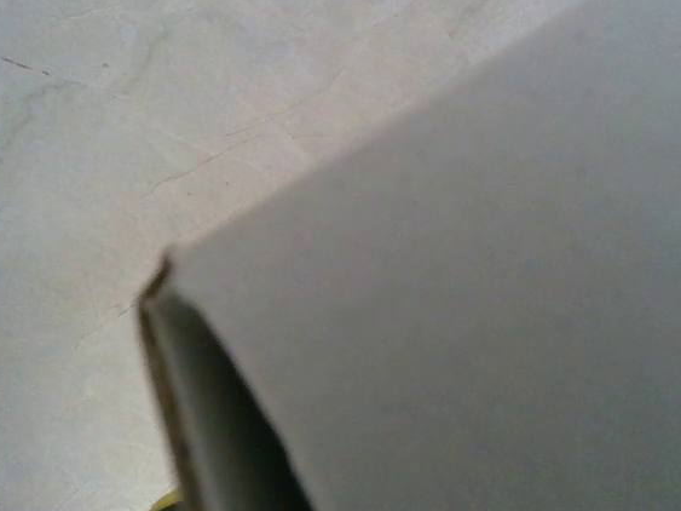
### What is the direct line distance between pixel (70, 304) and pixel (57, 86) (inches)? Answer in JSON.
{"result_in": 3.8}

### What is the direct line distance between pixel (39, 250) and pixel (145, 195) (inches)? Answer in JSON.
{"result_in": 2.0}

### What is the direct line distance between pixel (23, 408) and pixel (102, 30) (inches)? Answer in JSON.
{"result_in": 6.8}

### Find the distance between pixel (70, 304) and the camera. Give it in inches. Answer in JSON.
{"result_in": 8.4}

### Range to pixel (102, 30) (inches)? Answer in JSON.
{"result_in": 8.8}

